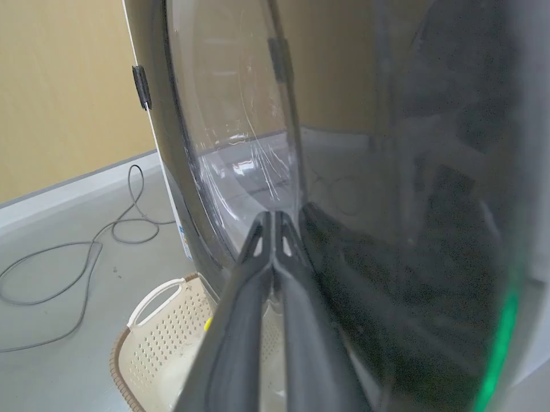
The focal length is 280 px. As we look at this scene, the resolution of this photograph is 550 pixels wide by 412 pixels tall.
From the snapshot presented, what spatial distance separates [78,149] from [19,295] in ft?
1.65

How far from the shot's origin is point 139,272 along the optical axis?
0.74m

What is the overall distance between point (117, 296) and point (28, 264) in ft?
1.06

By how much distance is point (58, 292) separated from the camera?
0.69m

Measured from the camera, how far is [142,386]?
0.45 meters

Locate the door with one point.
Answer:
(236,114)

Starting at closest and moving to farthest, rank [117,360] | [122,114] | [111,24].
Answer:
[117,360], [111,24], [122,114]

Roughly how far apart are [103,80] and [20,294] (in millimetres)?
691

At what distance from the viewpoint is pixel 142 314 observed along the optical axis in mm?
644

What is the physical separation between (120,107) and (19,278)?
0.63 meters

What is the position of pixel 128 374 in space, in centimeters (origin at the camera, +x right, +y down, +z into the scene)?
(-22.4, 25.8, 41.5)

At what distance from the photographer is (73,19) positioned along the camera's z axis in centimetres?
77.8

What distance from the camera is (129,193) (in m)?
1.04

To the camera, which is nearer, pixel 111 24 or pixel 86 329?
pixel 86 329

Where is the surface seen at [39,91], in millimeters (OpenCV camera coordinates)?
(-699, -341, 792)

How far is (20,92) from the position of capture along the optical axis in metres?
0.76

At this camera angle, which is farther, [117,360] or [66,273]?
[66,273]

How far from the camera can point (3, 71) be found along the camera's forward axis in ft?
2.33
